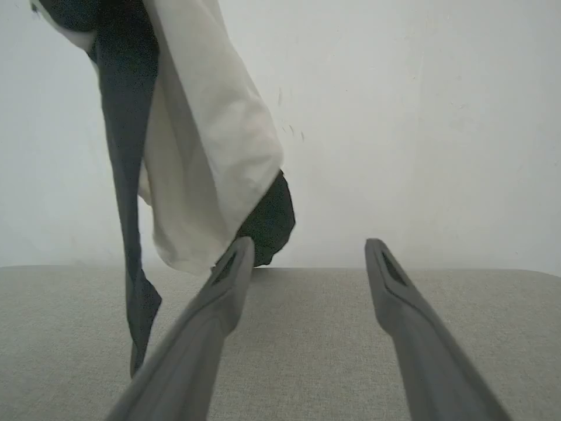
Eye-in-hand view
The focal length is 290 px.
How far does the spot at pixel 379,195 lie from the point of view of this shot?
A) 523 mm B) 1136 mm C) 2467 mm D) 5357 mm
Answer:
A
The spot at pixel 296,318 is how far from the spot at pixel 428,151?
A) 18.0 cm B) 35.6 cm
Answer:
B
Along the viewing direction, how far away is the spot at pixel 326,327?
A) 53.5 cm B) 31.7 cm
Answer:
B
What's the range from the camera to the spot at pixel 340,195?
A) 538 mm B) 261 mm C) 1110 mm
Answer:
A
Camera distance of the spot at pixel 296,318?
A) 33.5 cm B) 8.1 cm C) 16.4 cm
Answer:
A
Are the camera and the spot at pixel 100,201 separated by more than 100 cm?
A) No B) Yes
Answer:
A
